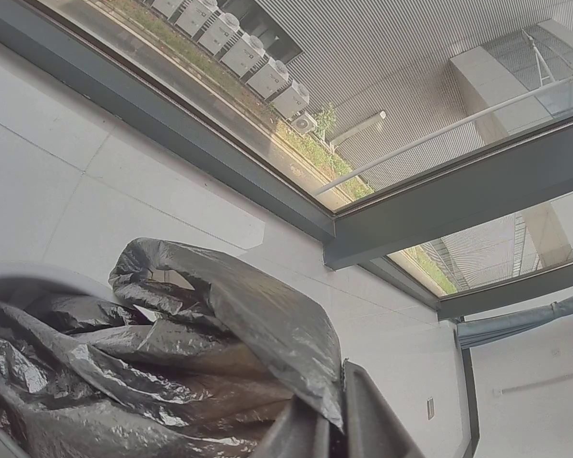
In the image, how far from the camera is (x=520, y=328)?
1575mm

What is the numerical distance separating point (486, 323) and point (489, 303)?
2.232 ft

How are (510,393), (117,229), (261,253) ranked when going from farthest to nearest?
(510,393) > (261,253) > (117,229)

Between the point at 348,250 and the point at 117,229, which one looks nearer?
the point at 117,229

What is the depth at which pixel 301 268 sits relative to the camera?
0.691m

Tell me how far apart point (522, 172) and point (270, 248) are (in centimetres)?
66.0

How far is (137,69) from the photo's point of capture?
41.4cm

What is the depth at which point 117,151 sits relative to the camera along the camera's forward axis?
0.415m

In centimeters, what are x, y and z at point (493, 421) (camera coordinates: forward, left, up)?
(152.2, -198.7, -194.2)

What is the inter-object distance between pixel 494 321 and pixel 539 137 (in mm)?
2187

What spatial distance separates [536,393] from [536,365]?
0.295 meters

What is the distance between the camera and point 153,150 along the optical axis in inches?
18.57

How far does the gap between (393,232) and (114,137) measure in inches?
26.73

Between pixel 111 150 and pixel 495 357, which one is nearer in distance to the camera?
pixel 111 150

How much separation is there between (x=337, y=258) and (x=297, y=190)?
0.776 feet

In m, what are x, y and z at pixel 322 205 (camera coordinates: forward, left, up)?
(0.762, -0.108, 0.072)

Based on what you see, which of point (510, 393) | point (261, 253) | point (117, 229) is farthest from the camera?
point (510, 393)

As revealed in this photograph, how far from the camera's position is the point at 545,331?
151.0 centimetres

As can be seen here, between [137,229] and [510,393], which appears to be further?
[510,393]

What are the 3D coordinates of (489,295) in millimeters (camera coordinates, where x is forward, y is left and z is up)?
(1411, -1468, -481)

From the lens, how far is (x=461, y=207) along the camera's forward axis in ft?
1.710

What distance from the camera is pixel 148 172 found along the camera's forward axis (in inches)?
17.82

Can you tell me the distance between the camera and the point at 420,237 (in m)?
0.604
